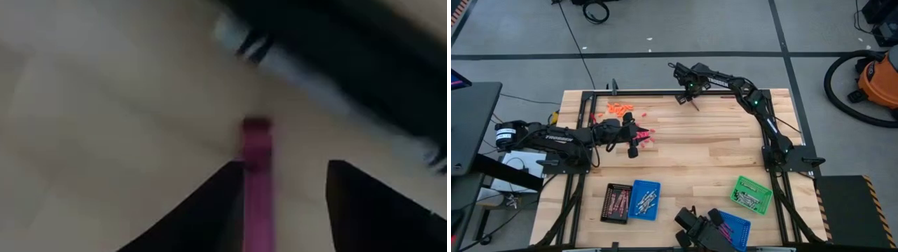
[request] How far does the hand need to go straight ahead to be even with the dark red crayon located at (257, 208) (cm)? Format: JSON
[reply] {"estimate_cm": 1.1}
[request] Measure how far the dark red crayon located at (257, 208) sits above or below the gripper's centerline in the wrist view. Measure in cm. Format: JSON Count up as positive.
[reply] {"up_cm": -1.8}
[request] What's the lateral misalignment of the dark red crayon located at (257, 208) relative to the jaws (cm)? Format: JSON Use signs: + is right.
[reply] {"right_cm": -0.8}
